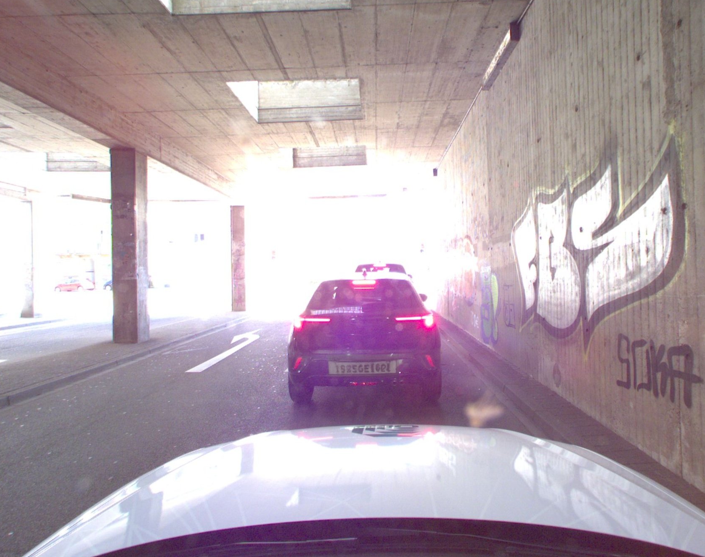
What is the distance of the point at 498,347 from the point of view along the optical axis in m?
6.94

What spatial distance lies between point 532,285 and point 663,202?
8.59ft

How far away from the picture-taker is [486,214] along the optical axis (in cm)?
721

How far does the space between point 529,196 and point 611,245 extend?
2.05 metres

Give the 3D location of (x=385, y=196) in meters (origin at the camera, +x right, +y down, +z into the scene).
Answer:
(1.50, -3.52, 17.62)

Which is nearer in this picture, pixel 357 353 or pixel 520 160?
pixel 357 353

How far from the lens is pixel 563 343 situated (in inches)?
174

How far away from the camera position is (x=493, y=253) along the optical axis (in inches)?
277

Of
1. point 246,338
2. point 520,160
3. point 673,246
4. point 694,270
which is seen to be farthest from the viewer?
point 246,338

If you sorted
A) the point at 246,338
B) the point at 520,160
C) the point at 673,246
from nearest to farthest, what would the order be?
the point at 673,246 < the point at 520,160 < the point at 246,338

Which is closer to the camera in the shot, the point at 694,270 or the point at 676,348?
the point at 694,270

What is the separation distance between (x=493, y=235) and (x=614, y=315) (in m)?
3.75

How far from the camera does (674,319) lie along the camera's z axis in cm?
268

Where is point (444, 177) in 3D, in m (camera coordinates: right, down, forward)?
(2.79, -2.95, 11.86)

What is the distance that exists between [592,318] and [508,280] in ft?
8.06

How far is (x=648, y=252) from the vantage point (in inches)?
116

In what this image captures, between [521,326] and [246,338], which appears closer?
[521,326]

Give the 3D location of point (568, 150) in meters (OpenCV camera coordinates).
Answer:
(2.31, -1.34, 4.15)

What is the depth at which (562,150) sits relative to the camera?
14.1 ft

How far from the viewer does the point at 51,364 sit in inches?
274

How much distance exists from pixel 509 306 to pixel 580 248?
2.45m

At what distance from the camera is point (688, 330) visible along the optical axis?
8.39 ft

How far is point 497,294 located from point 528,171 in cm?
231
